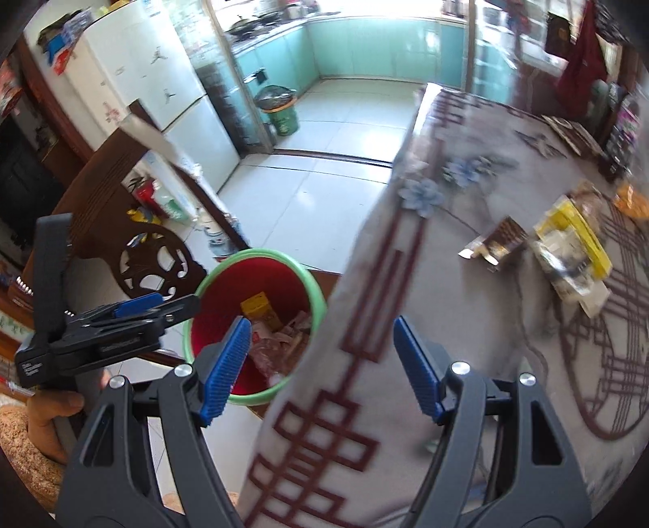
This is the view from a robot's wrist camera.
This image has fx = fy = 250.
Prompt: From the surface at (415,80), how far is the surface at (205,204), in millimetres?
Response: Roughly 2415 mm.

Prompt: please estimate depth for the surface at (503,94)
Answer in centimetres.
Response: Roughly 69.2 cm.

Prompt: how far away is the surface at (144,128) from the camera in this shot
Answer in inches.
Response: Roughly 12.5 in.

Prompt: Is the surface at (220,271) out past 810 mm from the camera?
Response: No.

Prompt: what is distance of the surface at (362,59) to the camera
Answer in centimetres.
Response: Roughly 191.1 cm.

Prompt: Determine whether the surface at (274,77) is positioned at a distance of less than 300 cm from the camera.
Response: Yes.

